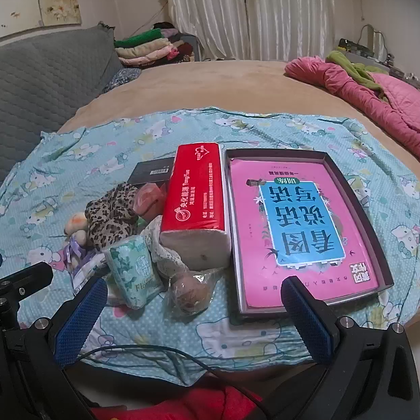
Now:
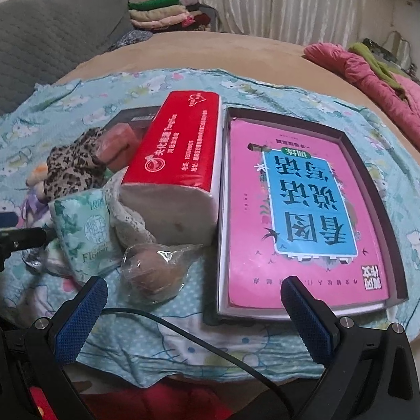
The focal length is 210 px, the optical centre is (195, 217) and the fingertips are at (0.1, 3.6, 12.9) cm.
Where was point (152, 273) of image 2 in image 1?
[191, 291]
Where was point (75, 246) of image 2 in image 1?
[129, 280]
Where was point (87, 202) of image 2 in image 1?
[134, 246]
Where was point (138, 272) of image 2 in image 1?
[181, 292]
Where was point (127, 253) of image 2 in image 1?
[170, 280]
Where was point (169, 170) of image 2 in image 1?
[194, 218]
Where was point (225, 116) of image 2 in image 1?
[224, 158]
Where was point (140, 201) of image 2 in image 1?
[175, 243]
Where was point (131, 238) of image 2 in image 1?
[170, 269]
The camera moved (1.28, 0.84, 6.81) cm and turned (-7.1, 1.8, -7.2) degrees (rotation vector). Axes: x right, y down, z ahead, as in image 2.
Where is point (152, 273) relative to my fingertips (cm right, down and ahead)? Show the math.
Same point in image 1: (191, 291)
Lens distortion: too large to triangulate
Depth ≈ 14.3 cm
Right of the camera ≈ -3.1 cm
Down from the camera ≈ 4.0 cm
Offset = (right, down, depth) − fingertips = (-3.1, 4.0, 14.3) − (0.1, 3.6, 12.9) = (-3.2, 0.4, 1.4) cm
Is that point where the fingertips would close? maybe
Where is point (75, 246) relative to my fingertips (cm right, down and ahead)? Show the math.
Same point in image 1: (129, 280)
Lens distortion: too large to triangulate
Depth ≈ 15.0 cm
Right of the camera ≈ -9.8 cm
Down from the camera ≈ 2.4 cm
Offset = (right, down, depth) − fingertips = (-9.8, 2.4, 15.0) − (0.1, 3.6, 12.9) = (-9.9, -1.2, 2.1) cm
Is that point where the fingertips would close? no
